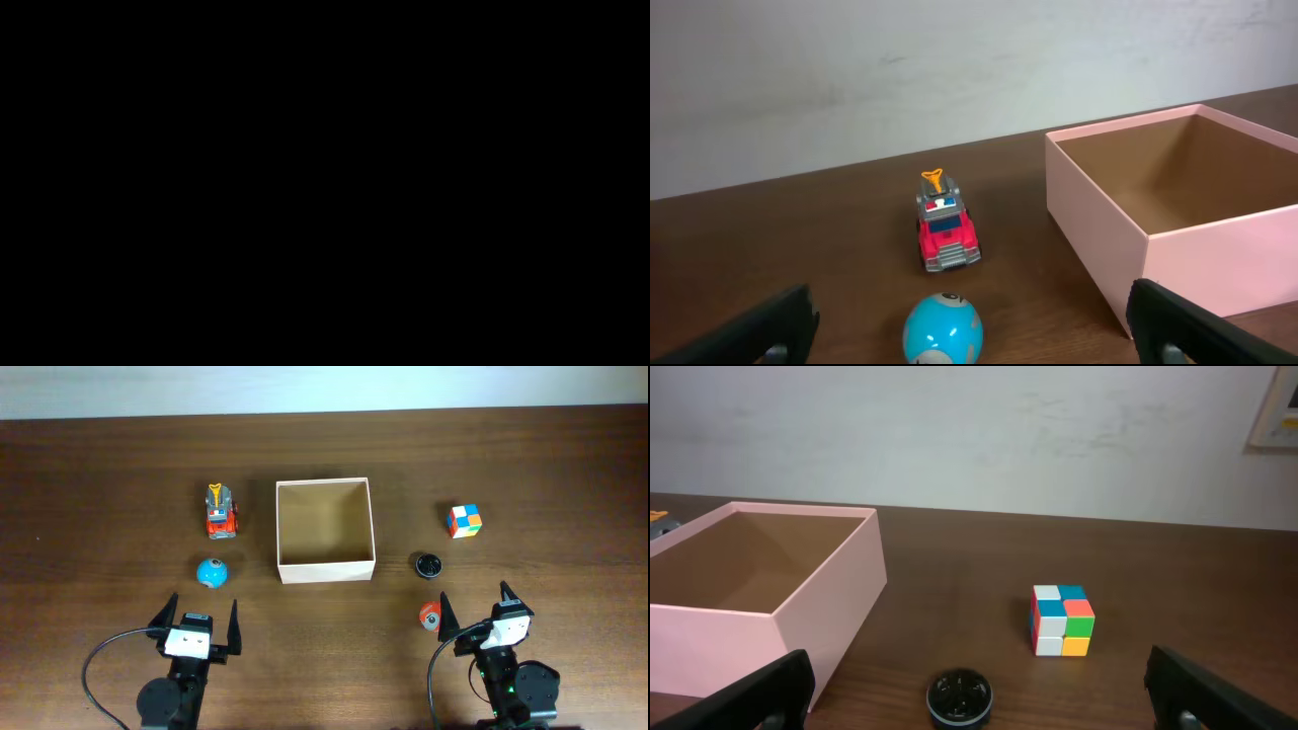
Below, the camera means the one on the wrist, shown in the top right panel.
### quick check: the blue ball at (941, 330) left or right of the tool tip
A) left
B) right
A

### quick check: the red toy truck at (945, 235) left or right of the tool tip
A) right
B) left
B

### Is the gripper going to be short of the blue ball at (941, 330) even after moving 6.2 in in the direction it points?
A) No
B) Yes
A

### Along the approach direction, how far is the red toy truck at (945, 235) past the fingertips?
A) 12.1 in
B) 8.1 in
B

